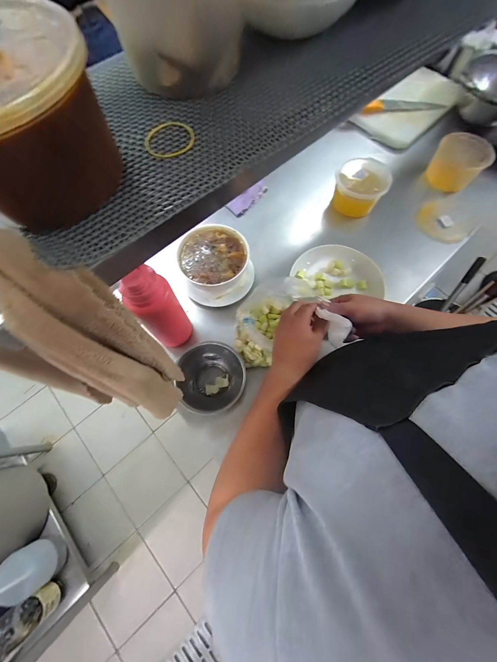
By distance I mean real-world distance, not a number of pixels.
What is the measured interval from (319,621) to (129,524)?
1.59 m

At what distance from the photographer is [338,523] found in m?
0.15

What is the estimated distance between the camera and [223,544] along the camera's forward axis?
0.24m

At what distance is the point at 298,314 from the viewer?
429 millimetres

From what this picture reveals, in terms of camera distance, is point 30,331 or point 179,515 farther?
point 179,515

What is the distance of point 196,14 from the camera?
255mm

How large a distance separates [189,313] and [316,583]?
61.3 centimetres

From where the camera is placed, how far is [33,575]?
973 mm

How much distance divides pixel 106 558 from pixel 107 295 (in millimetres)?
1576

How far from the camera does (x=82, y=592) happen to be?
3.538 ft

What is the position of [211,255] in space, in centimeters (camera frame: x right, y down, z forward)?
(-9.2, -18.9, 64.1)

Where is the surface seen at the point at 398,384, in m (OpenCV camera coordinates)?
(0.223, 0.080, 0.382)

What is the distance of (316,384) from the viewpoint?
16.27 inches

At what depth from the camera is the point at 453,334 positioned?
0.35m

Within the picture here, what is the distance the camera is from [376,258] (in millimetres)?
924

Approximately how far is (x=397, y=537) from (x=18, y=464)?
1.72 metres

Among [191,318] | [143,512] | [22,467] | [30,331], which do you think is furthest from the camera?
[143,512]

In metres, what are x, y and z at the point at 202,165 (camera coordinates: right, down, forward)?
(-0.043, -0.156, 0.242)

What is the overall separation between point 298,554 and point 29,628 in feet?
4.88

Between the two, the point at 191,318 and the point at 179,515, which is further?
the point at 179,515

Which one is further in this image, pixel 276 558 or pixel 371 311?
pixel 371 311

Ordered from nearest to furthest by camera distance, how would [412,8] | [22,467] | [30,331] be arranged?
[30,331] < [412,8] < [22,467]

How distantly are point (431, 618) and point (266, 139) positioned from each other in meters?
0.34
